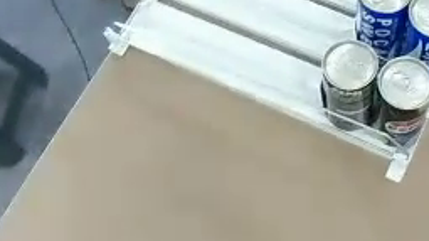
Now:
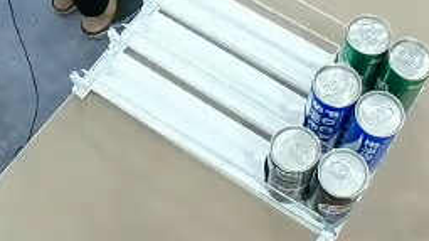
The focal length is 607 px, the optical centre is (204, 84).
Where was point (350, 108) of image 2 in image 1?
[404, 12]
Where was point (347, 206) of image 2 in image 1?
[417, 121]
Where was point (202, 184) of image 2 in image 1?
[258, 124]
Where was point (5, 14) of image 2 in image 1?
[45, 5]
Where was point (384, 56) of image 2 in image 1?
out of view
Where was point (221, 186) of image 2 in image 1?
[278, 123]
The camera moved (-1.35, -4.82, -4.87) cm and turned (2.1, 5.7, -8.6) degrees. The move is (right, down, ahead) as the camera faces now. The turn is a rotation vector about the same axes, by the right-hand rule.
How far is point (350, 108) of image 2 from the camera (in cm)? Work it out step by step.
Same point in image 1: (404, 12)
Lens distortion: too large to triangulate
Estimated depth ~ 61.5 cm
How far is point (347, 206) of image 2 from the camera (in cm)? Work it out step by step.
Same point in image 1: (417, 121)
Lens distortion: too large to triangulate
Estimated depth ~ 61.4 cm
